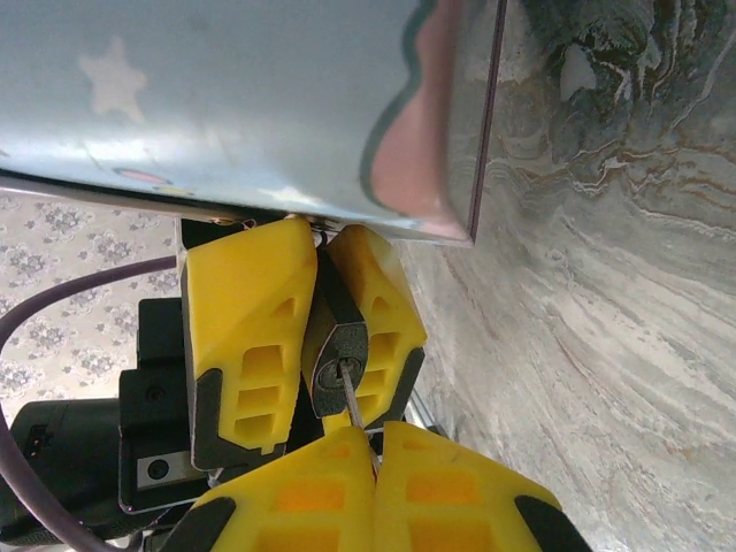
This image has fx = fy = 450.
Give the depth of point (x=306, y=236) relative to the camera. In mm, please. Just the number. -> 100
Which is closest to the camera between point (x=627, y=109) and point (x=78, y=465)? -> point (x=627, y=109)
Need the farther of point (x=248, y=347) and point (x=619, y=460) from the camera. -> point (x=619, y=460)
